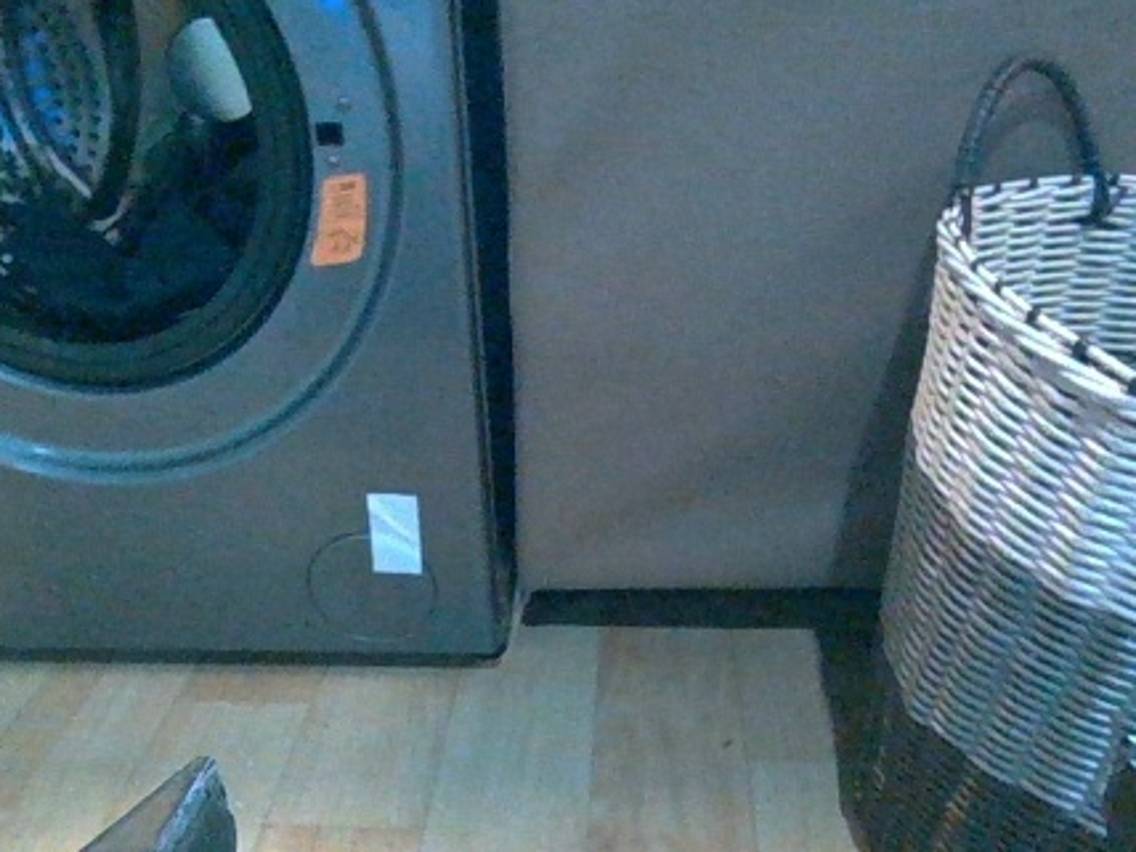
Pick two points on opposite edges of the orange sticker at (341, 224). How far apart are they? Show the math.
True size ≈ 6.0 cm
Edge pixels: (336, 264), (349, 177)
Size in the image = sqrt((349 - 336)^2 + (264 - 177)^2) = 88 px
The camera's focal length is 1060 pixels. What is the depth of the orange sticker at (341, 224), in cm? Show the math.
Distance = focal length * true size / size in the image = 1060 * 6.0 / 88 = 72.3 cm
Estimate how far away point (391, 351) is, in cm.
77.5
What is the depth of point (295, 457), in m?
0.826
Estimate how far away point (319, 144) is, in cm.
71.5
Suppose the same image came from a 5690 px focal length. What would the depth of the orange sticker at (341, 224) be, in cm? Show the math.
Distance = focal length * true size / size in the image = 5690 * 6.0 / 88 = 388.0 cm
